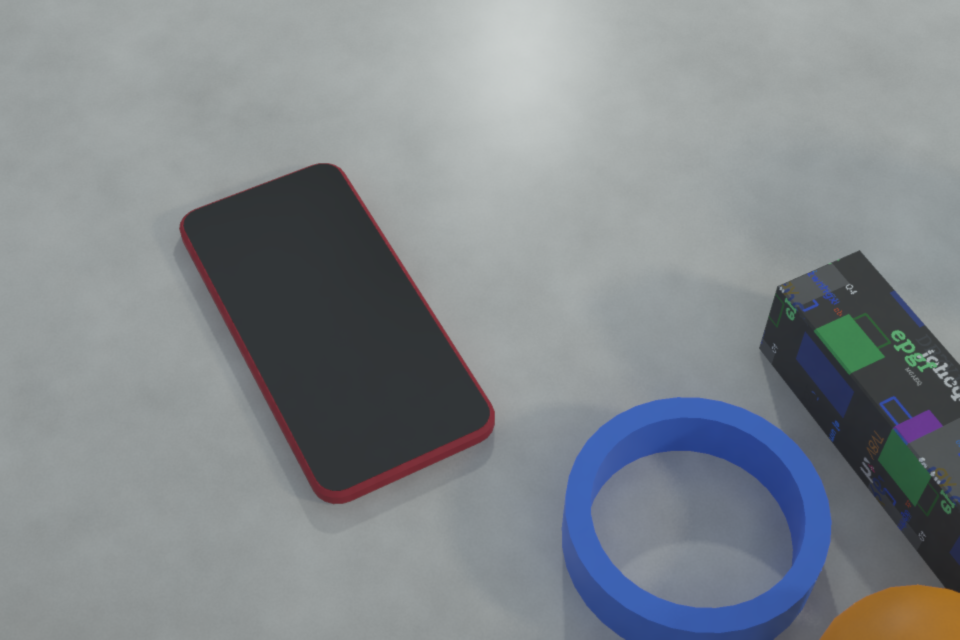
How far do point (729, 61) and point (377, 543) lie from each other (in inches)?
11.77

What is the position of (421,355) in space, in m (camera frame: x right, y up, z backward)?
(-0.023, -0.014, -0.549)

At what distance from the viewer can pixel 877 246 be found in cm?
59.4

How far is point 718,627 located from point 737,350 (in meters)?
0.135

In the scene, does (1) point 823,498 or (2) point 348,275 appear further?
(2) point 348,275

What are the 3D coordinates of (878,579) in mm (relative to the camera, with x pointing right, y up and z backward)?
(144, -94, -503)

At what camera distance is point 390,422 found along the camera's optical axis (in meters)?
0.531

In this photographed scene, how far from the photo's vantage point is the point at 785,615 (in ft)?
1.555

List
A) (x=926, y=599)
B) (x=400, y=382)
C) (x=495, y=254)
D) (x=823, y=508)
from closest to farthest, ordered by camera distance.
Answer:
(x=926, y=599)
(x=823, y=508)
(x=400, y=382)
(x=495, y=254)

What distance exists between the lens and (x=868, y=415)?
1.650ft

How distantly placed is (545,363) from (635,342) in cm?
3.8

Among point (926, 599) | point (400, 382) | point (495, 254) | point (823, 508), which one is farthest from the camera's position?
point (495, 254)

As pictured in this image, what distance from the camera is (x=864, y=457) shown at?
517 mm

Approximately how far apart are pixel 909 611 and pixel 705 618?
0.070m

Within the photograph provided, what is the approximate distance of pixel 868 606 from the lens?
0.437 metres

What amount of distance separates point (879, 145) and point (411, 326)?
0.235m

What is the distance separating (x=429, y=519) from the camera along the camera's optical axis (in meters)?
0.516

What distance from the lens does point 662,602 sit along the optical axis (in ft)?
1.545

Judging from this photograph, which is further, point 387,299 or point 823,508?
point 387,299

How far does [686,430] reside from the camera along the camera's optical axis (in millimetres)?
522

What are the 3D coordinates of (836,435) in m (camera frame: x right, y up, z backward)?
(0.136, -0.044, -0.530)

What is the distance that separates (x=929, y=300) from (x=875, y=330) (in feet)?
0.247

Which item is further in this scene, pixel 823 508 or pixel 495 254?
pixel 495 254
